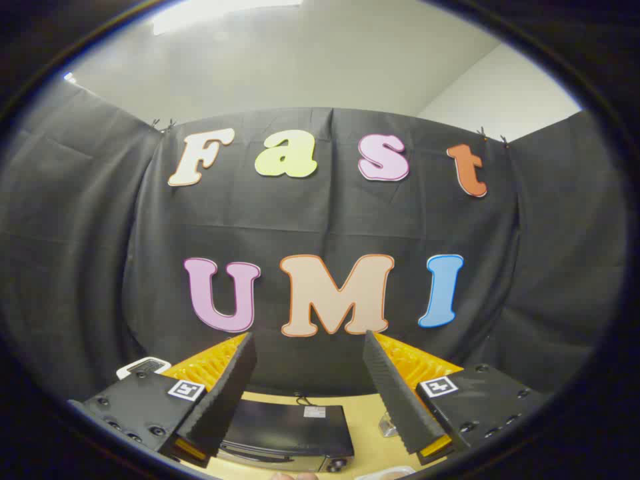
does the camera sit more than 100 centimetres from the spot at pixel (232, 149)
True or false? False
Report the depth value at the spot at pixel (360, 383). 64.5 centimetres, roughly.
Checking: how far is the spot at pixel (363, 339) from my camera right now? Maybe 66.1 centimetres.
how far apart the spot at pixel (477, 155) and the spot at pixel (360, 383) Just about 120.3 centimetres.
